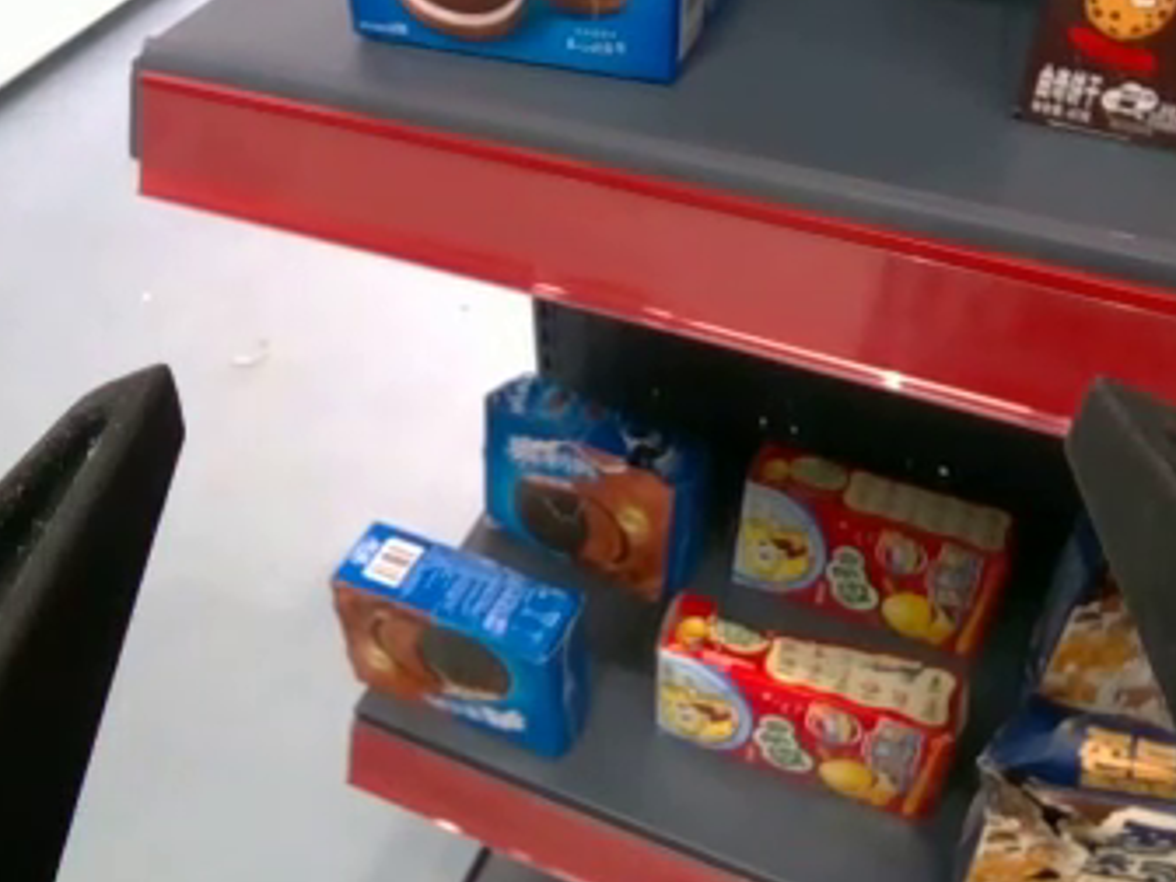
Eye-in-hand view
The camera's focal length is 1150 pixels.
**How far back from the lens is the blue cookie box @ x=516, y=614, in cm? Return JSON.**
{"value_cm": 58.2}

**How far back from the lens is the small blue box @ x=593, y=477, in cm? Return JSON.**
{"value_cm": 66.2}

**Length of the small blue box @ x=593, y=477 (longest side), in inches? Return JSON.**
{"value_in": 5.4}

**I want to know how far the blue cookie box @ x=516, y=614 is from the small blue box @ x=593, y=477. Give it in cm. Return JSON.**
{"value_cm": 11.4}

